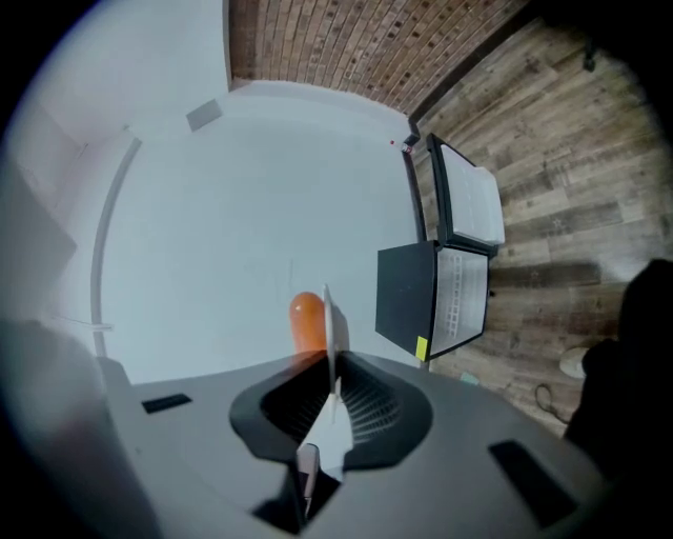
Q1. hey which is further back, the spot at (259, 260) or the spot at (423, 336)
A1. The spot at (259, 260) is the farther one.

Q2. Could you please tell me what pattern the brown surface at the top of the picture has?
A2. A brick pattern

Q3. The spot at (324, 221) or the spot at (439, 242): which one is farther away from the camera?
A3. The spot at (324, 221) is the more distant one.

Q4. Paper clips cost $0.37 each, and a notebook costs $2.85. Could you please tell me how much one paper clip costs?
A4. $0.37

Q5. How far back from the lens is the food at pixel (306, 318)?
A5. Estimated at 111 mm.

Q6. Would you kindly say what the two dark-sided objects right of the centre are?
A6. Black open containers

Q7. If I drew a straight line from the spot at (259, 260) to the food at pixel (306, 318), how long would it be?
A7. ~660 mm

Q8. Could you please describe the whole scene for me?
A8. A gripper reaches over a white surface, with a rounded orange object just in front of it. Two black open containers with pale insides stand at the right, beside a wood-look floor. A brick-patterned area is visible at the top.

